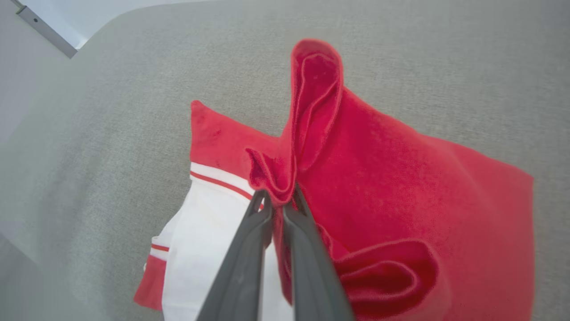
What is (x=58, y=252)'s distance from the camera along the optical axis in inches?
9.31

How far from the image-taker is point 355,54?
223 millimetres

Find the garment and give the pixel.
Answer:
(400, 178)

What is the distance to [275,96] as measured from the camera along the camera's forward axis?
0.22m

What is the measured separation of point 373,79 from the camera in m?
0.20

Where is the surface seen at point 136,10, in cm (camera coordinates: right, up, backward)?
(-31.8, 35.8, -44.5)

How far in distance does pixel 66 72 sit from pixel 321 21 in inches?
18.92

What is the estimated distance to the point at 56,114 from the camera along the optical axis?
0.33 metres

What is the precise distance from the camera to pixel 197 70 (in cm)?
26.9

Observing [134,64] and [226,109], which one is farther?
[134,64]

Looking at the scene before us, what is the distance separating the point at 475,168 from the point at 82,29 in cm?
125.2

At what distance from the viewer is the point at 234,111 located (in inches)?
8.91

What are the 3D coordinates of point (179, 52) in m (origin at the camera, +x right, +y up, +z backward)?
(-0.148, 0.176, -0.300)

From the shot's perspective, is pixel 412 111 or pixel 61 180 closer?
pixel 412 111

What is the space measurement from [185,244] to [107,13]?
3.083 feet

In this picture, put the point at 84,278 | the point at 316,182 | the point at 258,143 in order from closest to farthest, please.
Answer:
the point at 316,182, the point at 258,143, the point at 84,278

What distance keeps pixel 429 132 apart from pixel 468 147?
0.096 ft

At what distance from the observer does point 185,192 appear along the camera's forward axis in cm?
20.7
